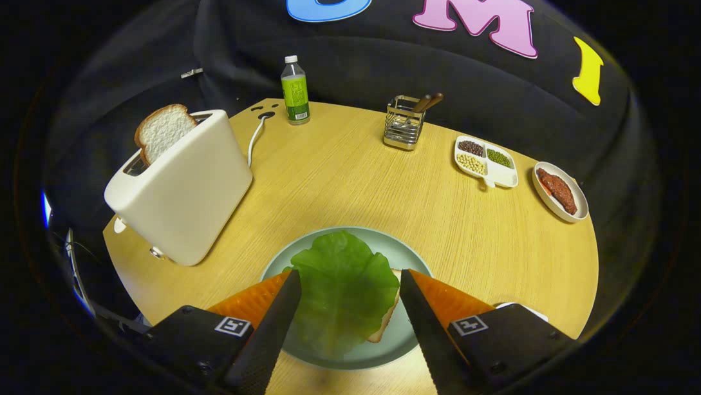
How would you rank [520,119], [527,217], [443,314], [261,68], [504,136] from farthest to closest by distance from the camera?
[261,68]
[504,136]
[520,119]
[527,217]
[443,314]

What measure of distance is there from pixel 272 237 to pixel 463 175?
0.378m

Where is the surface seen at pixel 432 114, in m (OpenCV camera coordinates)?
(0.243, -0.281, 0.547)

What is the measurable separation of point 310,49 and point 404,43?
292 mm

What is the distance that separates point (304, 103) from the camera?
0.480m

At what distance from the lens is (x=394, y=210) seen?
1.088 feet

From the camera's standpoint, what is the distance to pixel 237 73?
0.614m

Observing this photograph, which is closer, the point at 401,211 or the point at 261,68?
the point at 401,211

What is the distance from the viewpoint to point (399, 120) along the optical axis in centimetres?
40.1

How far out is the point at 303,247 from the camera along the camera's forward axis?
0.251 meters

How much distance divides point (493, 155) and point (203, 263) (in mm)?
624

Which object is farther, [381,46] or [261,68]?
[261,68]

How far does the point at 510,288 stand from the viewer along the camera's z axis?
0.216 metres

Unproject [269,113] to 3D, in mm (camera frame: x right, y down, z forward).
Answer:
(-259, -303, 587)

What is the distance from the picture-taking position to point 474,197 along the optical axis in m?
0.346

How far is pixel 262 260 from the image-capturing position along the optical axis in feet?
0.873

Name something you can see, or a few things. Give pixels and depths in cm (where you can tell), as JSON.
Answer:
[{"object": "white divided dish", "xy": [485, 161], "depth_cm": 38.5}, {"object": "white oval tray", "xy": [560, 191]}, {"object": "white cord", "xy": [250, 153]}, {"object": "square metal wire caddy", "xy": [404, 122]}, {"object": "cream-coloured plastic toaster", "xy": [184, 194], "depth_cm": 20.5}]

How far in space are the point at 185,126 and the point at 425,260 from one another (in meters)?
0.407
